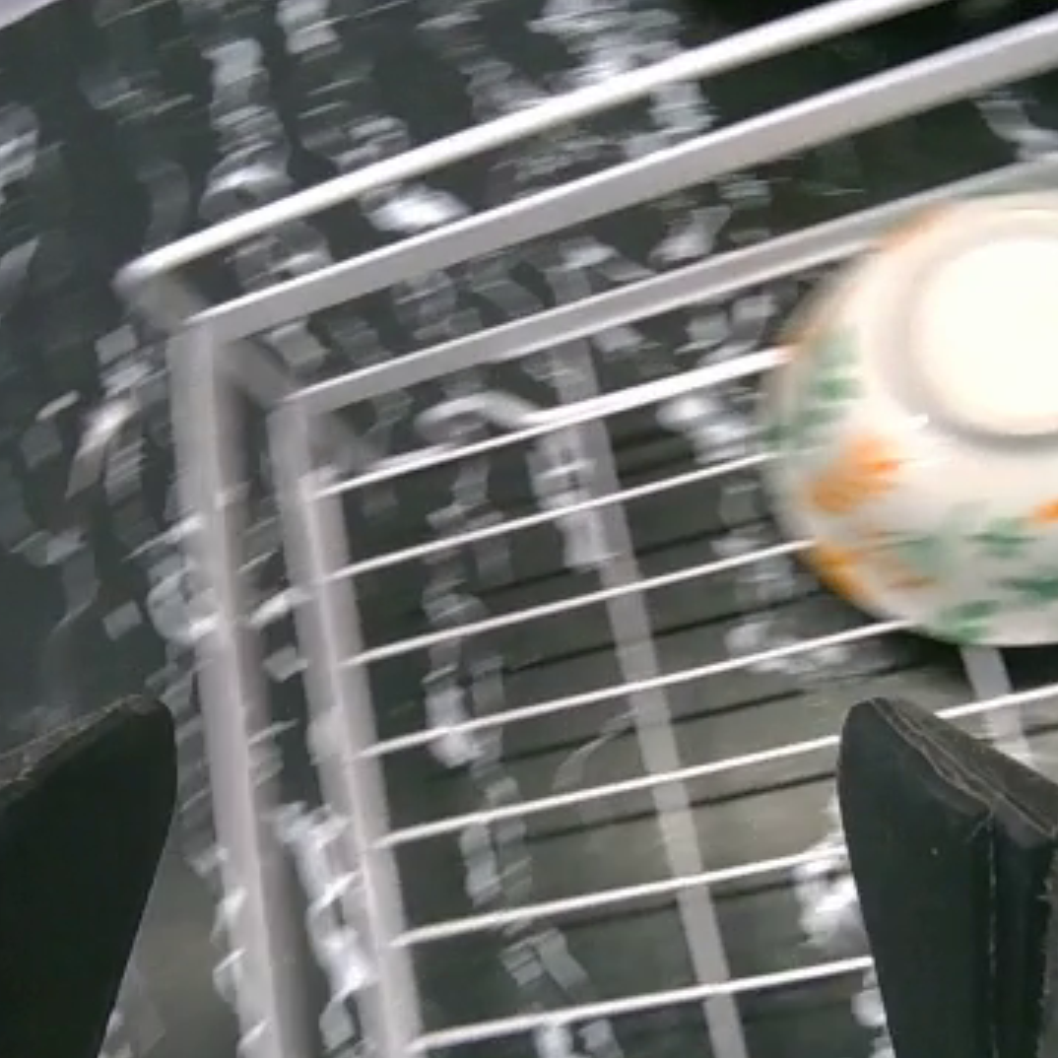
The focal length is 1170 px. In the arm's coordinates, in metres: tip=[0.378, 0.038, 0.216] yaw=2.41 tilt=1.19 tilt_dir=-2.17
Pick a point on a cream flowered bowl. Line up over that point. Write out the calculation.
Cream flowered bowl: at (1018, 459)
Where the gripper would land: (744, 832)
Offset right in the picture ≈ 0.076 m
Offset up in the picture ≈ 0.068 m
Picture right, in the arm's axes = (cos(yaw), sin(yaw)) = (cos(2.41), sin(2.41)) = (-0.744, 0.668)
Picture up, in the arm's axes = (-sin(yaw), cos(yaw)) = (-0.668, -0.744)
Move = offset right × picture right + offset up × picture up = 0.076 × (-0.744, 0.668) + 0.068 × (-0.668, -0.744) = (-0.102, 0.000) m
New position = tip + move = (0.378, 0.038) + (-0.102, 0.000) = (0.276, 0.038) m
Distance to move = √((-0.102)² + 0.000²) = 0.102 m
Lined up to begin with (within 0.02 m)? 0.102 ≥ 0.02, so no
